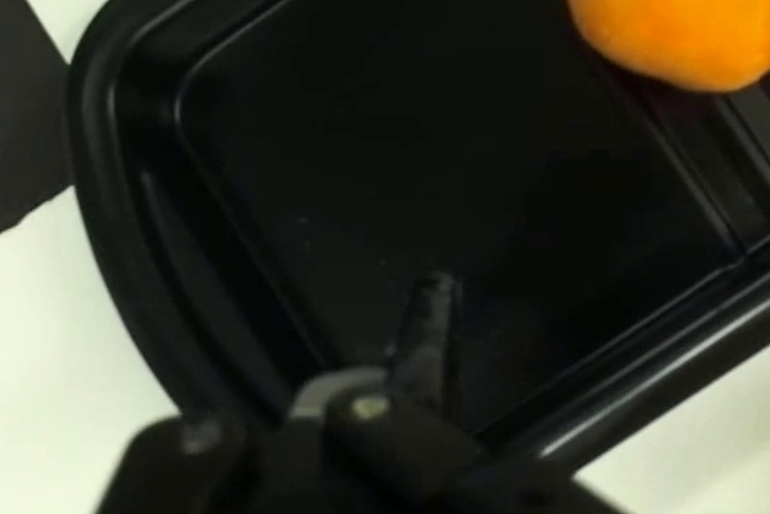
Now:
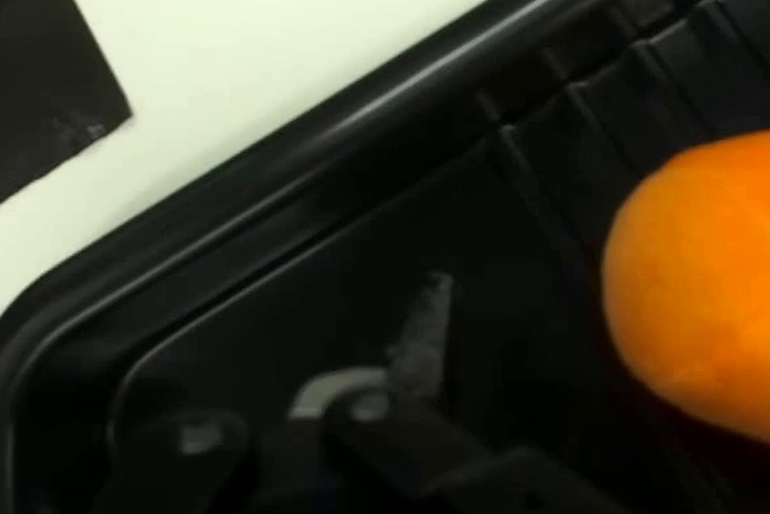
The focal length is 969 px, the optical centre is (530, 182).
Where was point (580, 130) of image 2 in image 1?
out of view
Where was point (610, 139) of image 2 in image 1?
out of view
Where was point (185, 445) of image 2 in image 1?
on the gripper
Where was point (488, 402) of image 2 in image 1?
[477, 82]
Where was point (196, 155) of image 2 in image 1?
out of view
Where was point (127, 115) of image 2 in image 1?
out of view
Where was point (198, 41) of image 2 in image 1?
out of view
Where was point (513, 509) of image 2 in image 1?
on the gripper
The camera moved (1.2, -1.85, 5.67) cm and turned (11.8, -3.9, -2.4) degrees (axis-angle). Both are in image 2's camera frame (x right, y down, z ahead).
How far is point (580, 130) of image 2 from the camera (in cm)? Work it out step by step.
Match in image 1: out of view, so can't triangulate
Depth ≈ 20.2 cm
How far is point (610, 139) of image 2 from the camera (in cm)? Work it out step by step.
Match in image 1: out of view, so can't triangulate
Depth ≈ 20.1 cm
